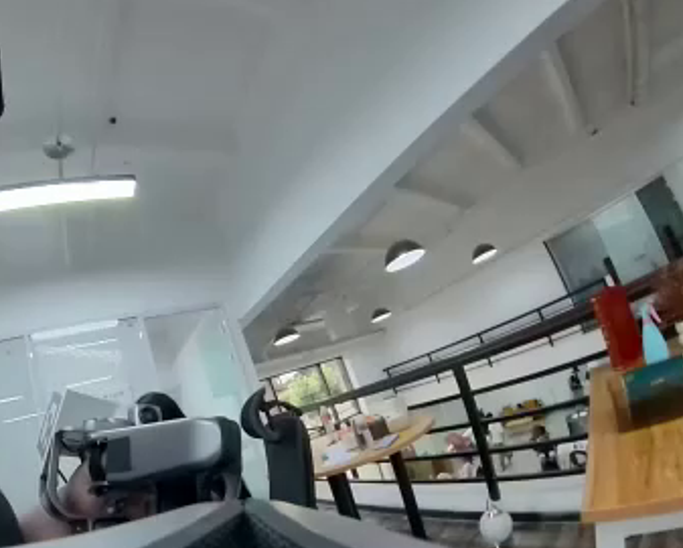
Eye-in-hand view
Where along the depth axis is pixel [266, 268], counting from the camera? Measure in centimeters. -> Maybe 297.6 centimeters.
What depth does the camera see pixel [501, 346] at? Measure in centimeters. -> Its depth is about 164.7 centimeters.
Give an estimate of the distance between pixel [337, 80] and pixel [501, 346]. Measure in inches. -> 81.7 inches or so.
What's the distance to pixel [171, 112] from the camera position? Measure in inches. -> Close to 96.0 inches.
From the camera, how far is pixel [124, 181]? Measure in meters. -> It's roughly 1.810 meters from the lens.
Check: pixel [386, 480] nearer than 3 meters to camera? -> Yes
